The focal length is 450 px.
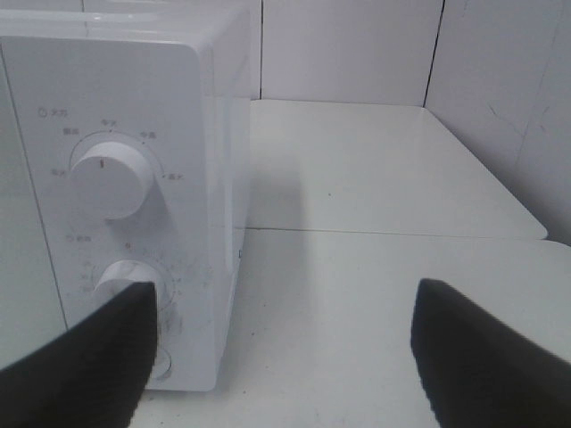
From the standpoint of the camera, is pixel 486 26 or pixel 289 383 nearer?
pixel 289 383

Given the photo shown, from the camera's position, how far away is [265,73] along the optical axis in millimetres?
1042

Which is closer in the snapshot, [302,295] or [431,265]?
[302,295]

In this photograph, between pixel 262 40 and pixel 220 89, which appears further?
pixel 262 40

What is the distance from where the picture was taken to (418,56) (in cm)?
104.6

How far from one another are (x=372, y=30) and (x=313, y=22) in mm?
136

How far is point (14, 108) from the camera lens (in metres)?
0.225

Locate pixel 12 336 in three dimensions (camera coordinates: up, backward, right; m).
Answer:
(-0.091, -0.293, -0.177)

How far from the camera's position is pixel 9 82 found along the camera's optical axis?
219mm

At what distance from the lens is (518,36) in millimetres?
732

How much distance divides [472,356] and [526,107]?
72.2 cm

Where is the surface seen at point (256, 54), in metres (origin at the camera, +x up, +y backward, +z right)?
(0.327, -1.028, -0.066)

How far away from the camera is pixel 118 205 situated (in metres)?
0.228

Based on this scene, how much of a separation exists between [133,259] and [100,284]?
2.2 centimetres

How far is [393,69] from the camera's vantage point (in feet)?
3.465

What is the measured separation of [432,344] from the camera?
0.108 meters

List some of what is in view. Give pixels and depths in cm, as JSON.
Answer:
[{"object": "tiled wall", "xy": [357, 45], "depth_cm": 102.4}]

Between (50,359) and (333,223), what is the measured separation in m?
0.510
